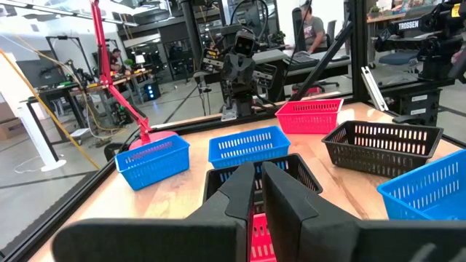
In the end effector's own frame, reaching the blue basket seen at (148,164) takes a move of 18.9 cm to the left, 16.8 cm down and 33.4 cm forward.
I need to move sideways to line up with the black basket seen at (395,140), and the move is 27.8 cm to the right.
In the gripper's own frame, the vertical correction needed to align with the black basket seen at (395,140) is 10.1 cm down.
